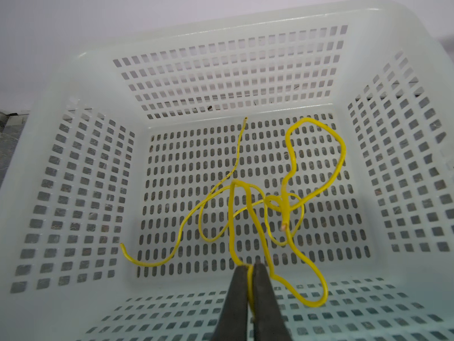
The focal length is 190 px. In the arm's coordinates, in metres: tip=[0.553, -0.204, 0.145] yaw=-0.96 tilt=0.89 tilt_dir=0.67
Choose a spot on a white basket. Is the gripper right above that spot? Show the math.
White basket: pixel (229, 74)
Spot straight below the gripper: (252, 269)
Error right in the image ≈ -0.021 m
Error up in the image ≈ 0.197 m
Image right, in the arm's axes = (cos(yaw), sin(yaw)) = (cos(-0.96), sin(-0.96)) = (0.574, -0.819)
Image up, in the arm's axes = (-sin(yaw), cos(yaw)) = (0.819, 0.574)
Move = error right · image right + error up · image up = -0.021 · (0.574, -0.819) + 0.197 · (0.819, 0.574) = (0.149, 0.130) m
Target = tip + move = (0.553, -0.204) + (0.149, 0.130) = (0.702, -0.074) m
Distance to move = √(0.149² + 0.130²) = 0.198 m
Lined up (within 0.02 m)? 0.198 ≥ 0.02, so no
